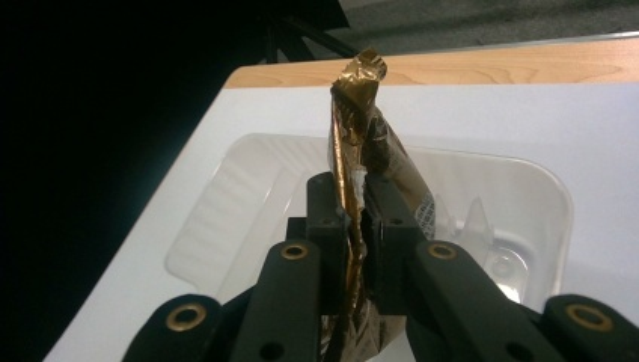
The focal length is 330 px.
Q1. Judging from the image, how far is the spot at 391,36 from the tub at 228,219, in cm? No need to be exact. Format: JSON
A1. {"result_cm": 133}

Q2. Locate a packet and estimate the distance from the camera (cm). Format: JSON
A2. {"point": [359, 122], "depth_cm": 9}

Q3. What is the distance between the camera and the spot at 332,39, in cm? No need to be exact. Format: JSON
A3. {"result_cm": 133}

